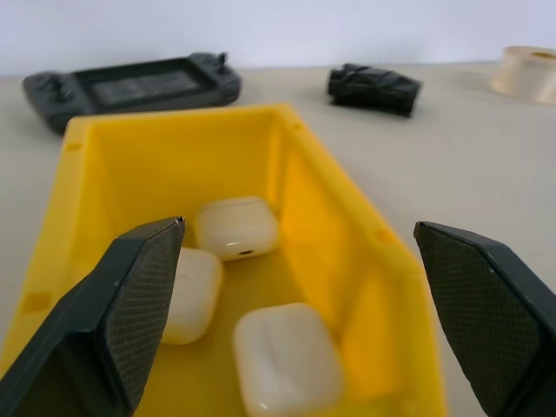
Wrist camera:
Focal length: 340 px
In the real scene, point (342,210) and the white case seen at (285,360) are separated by 0.071 m, point to point.
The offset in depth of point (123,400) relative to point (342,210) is -0.091 m.
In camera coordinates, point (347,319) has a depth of 0.164 m.
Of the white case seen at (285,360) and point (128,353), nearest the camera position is point (128,353).
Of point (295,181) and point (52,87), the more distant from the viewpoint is point (52,87).
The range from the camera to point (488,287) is 0.068 m.
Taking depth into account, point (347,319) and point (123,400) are 0.120 m apart.
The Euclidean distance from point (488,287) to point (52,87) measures 0.440 m.
